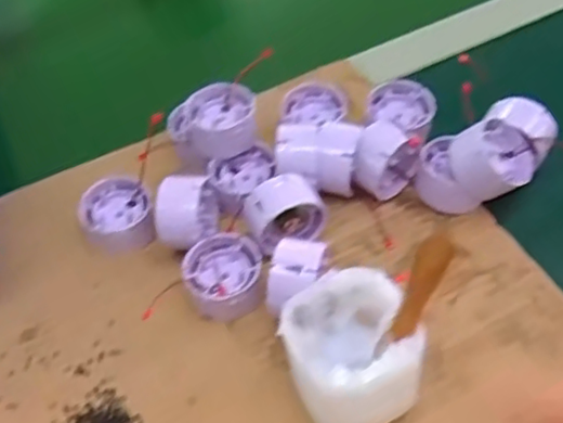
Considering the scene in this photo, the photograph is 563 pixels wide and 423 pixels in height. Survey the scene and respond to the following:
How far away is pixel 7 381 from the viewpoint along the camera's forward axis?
406mm

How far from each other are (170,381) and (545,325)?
0.218 meters

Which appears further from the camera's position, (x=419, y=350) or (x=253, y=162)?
(x=253, y=162)

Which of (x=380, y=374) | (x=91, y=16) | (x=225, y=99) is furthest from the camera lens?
(x=91, y=16)

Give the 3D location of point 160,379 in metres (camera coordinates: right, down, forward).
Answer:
(-0.069, 0.096, 0.400)

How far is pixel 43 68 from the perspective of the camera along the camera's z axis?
43.84 inches

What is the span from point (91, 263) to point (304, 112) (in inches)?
7.11

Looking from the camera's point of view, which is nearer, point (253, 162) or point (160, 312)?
point (160, 312)

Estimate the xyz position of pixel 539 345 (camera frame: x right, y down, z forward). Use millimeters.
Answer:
(146, 75, 392)

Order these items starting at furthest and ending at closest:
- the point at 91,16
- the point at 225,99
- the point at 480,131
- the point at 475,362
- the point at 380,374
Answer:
1. the point at 91,16
2. the point at 225,99
3. the point at 480,131
4. the point at 475,362
5. the point at 380,374

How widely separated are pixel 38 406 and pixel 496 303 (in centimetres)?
27.3

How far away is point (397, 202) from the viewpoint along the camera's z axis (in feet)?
1.506

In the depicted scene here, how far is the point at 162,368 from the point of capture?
0.403 m

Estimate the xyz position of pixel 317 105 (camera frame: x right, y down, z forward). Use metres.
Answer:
(0.026, -0.076, 0.499)

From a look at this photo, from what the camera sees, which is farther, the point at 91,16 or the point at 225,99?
the point at 91,16

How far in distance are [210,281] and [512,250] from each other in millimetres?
188

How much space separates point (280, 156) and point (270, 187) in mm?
29

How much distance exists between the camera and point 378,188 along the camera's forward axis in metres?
0.447

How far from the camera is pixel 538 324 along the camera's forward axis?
1.314 feet

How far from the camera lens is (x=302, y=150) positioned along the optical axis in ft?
1.448

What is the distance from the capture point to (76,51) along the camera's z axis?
1123 millimetres

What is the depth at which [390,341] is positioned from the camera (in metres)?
0.337
